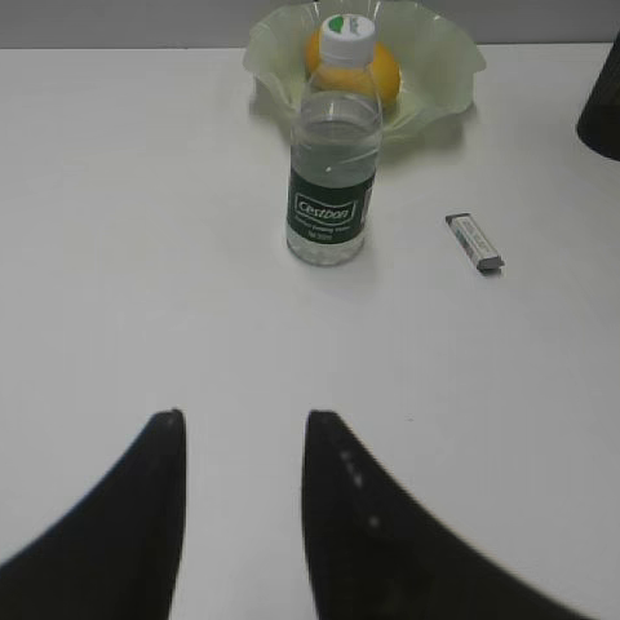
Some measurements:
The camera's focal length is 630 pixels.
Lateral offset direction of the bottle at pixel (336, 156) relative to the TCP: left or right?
That's right.

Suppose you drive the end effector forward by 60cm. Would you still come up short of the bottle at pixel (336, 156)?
no

